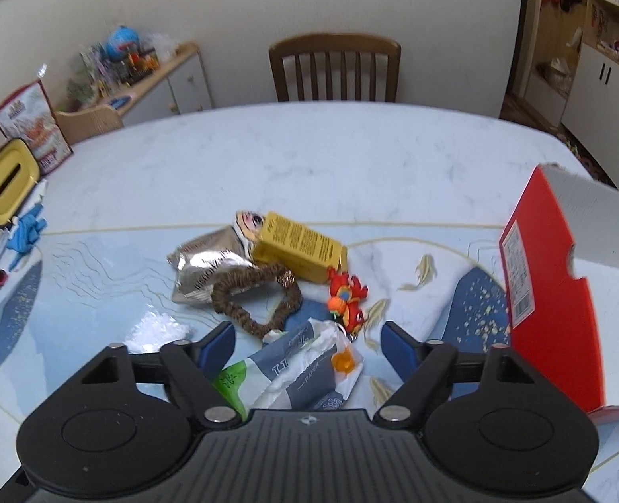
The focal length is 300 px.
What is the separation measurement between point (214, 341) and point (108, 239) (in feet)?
1.078

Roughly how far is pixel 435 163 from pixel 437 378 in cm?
36.6

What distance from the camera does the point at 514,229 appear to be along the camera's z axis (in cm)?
24.3

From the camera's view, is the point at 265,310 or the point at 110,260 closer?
the point at 265,310

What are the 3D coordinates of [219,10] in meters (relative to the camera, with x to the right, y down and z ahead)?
(-0.329, -0.891, 0.793)

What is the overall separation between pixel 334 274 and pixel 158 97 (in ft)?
2.634

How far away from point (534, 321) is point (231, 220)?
31.9 centimetres

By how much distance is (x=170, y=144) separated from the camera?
0.461 meters

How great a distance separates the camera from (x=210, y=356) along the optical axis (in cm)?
9.9

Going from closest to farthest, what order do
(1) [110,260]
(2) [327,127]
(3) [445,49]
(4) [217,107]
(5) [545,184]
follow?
(5) [545,184], (1) [110,260], (2) [327,127], (3) [445,49], (4) [217,107]

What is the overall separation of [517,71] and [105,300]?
339.0 cm

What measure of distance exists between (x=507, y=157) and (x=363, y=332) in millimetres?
374

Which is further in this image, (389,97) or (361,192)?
(389,97)

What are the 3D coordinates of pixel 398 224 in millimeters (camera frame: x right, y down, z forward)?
(95, -29, 308)

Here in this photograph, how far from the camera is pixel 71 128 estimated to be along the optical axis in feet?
1.729

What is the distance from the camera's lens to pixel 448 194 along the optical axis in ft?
1.093

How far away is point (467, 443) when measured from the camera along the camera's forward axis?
42mm

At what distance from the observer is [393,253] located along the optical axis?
11.28 inches

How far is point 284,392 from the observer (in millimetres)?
141

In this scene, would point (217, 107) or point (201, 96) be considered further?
point (217, 107)

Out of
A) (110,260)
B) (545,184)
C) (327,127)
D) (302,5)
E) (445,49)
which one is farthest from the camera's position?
(445,49)

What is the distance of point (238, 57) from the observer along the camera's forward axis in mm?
960

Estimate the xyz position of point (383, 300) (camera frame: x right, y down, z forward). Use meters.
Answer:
(0.065, 0.043, 0.256)
